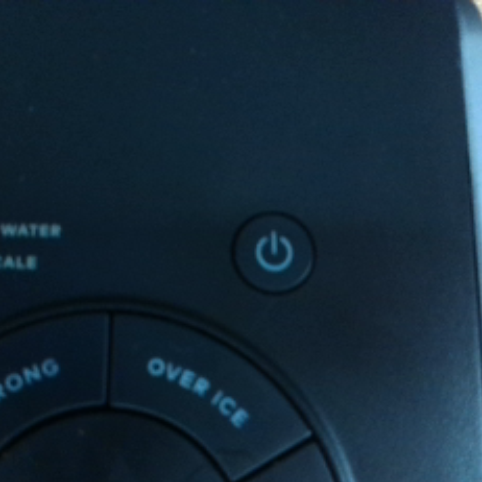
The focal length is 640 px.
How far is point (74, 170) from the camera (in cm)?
9.4
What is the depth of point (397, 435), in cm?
9.0
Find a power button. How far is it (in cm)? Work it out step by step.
Location: (272, 245)
Edges: (274, 215), (274, 293)
Size in pixels = 293 - 215 = 78 px
Real size ≈ 1.1 cm
Distance from the camera = focal length × real size / size in pixels = 640 × 1.1 / 78 = 9.0 cm
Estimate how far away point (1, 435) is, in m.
0.086
